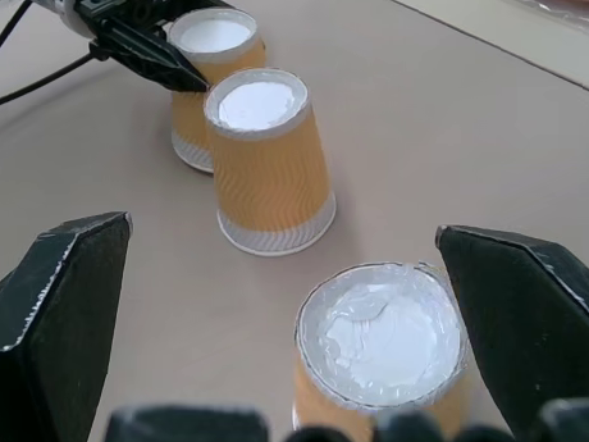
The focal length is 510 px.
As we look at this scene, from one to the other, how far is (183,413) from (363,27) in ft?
1.402

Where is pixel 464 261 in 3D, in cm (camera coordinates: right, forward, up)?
(3.1, 9.8, -0.8)

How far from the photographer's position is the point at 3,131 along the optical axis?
0.387 m

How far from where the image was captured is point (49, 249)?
6.9 centimetres

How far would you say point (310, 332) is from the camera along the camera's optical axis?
0.543ft

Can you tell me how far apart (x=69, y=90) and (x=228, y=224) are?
0.226 metres

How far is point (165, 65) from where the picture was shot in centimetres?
28.2

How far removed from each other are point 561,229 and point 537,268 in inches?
9.11

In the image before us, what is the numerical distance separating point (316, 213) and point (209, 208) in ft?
0.239

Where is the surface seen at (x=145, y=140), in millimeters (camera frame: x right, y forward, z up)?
(-109, 363, 59)

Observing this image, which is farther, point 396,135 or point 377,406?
point 396,135

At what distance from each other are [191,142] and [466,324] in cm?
25.2

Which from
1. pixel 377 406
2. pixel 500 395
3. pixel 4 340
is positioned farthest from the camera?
pixel 377 406

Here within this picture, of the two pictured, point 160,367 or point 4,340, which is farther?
point 160,367

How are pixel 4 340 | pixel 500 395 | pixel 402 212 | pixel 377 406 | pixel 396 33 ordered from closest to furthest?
pixel 4 340 < pixel 500 395 < pixel 377 406 < pixel 402 212 < pixel 396 33

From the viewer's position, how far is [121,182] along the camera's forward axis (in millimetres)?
337

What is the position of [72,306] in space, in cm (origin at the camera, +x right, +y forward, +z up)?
(-3.0, 6.7, -1.2)

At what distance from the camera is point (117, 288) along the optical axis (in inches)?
3.58

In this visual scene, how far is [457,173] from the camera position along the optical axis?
12.39 inches

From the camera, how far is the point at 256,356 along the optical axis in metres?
0.250

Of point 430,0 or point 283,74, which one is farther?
point 430,0

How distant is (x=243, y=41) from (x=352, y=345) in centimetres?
19.3

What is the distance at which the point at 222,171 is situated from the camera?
26.2 centimetres
